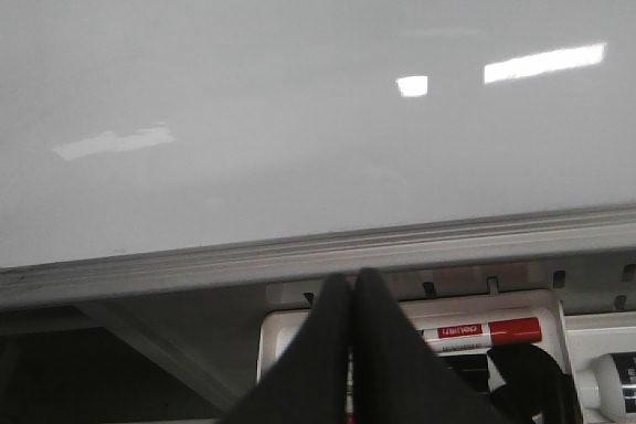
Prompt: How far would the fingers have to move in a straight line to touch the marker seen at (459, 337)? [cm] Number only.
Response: 25.1

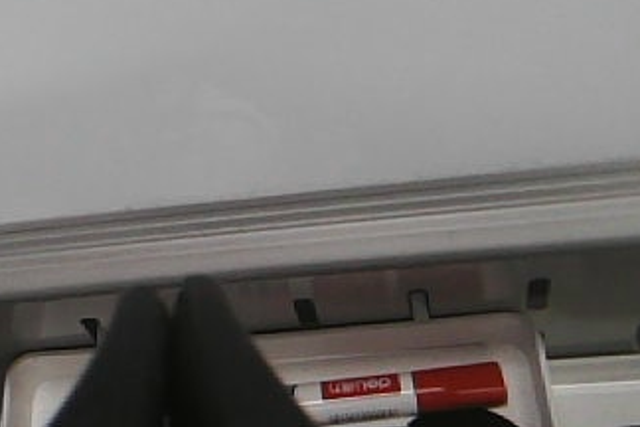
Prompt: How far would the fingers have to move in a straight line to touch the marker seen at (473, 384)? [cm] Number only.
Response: 25.7

